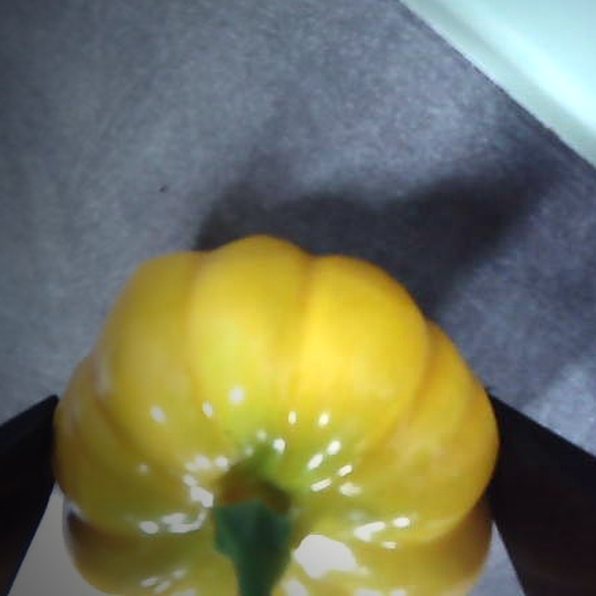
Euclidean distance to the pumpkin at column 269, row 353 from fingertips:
0.039 m
